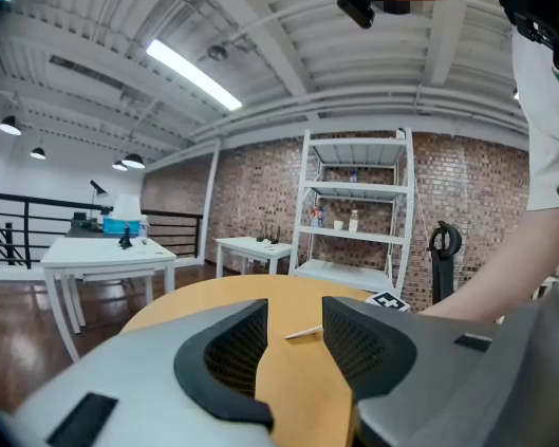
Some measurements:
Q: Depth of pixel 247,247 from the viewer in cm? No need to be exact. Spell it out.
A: One hundred sixty-seven centimetres
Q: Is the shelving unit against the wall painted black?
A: No, the shelving unit is white.
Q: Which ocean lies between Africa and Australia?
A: The Indian Ocean lies between Africa and Australia.
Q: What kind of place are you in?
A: An indoor workspace or lab
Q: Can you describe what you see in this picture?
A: I see my two gripper fingers over a round yellowish table with a thin white stick on it, a person's arm on the right, and a room with white tables, a white shelving unit and a brick wall behind.
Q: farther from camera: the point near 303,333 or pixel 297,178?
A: Pixel 297,178
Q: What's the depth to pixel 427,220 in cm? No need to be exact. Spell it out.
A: One hundred forty-one centimetres
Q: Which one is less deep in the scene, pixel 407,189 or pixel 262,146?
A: Pixel 407,189
